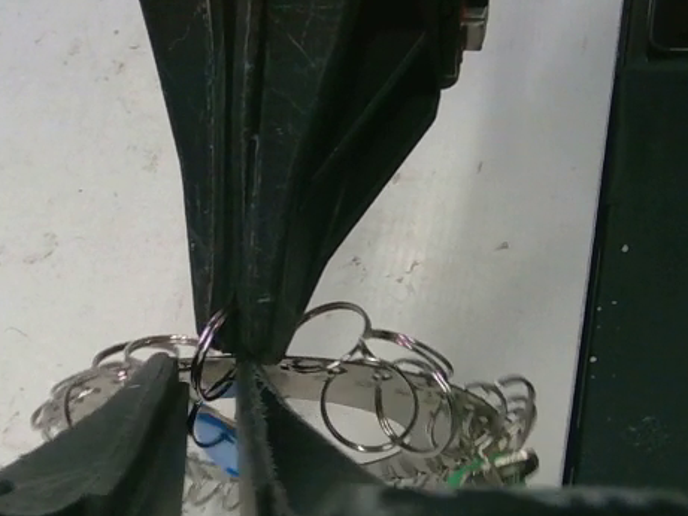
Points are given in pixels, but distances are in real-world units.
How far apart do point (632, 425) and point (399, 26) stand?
21.2cm

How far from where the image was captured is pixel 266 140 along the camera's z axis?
119 mm

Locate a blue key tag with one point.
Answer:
(221, 439)

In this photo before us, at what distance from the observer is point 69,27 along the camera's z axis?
497 mm

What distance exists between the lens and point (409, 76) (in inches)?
5.62

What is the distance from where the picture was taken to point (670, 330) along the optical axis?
0.976 ft

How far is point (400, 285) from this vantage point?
1.079ft

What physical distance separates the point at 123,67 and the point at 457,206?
0.881ft

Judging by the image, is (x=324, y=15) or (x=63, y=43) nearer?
(x=324, y=15)

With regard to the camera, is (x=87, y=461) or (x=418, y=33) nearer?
(x=87, y=461)

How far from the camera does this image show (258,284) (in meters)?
0.128

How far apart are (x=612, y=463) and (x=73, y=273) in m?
0.292

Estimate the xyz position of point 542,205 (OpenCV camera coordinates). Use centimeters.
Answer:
(9.5, -2.5, 34.1)

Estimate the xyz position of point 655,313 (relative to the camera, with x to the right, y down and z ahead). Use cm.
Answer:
(13.1, 2.5, 30.2)

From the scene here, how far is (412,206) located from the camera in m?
0.353

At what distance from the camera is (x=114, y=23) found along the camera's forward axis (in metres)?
0.488

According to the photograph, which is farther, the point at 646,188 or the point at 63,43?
the point at 63,43

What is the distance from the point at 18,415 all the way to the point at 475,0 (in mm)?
300
